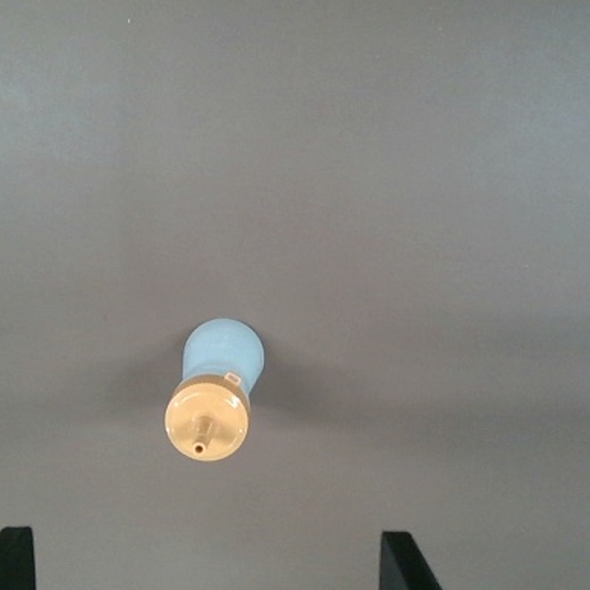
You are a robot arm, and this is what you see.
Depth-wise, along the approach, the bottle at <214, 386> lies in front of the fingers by 0.201 meters.
